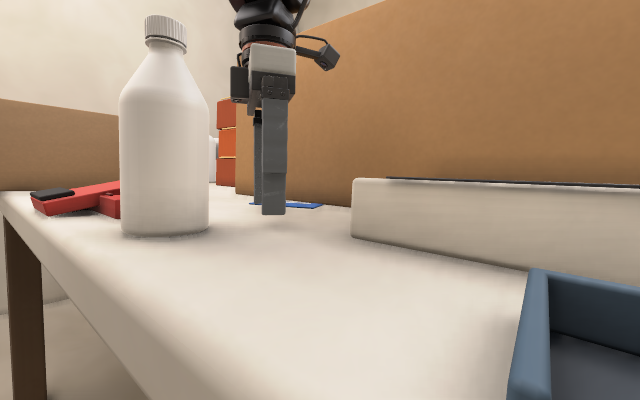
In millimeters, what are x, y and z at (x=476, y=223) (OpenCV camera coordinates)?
(105, 16, 191)

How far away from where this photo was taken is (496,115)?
0.364 m

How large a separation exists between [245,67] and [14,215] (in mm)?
402

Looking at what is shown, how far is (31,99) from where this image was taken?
1436 millimetres

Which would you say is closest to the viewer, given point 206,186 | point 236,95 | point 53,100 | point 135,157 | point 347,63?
point 135,157

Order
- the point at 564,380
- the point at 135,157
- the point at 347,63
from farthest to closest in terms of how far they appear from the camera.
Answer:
the point at 347,63
the point at 135,157
the point at 564,380

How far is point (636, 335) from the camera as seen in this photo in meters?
0.092

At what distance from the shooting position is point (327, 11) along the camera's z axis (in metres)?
2.626

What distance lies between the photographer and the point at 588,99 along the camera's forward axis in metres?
0.311

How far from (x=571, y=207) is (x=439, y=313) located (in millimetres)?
111

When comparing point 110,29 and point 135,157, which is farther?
point 110,29

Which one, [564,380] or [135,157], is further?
[135,157]

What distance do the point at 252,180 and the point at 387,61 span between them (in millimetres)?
391

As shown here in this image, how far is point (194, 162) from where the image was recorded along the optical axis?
0.783 ft

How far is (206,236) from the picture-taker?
0.241 m

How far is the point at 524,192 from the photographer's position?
174mm

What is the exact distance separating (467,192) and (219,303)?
0.168 meters

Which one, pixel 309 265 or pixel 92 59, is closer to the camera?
pixel 309 265

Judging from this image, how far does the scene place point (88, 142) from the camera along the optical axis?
641 mm

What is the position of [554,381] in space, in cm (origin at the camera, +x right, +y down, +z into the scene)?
(6.6, 5.1, 8.0)

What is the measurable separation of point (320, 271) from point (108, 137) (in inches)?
28.76

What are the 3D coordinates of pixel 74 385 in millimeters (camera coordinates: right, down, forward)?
(-849, 642, 980)

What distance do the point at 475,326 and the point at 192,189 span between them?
0.220 m
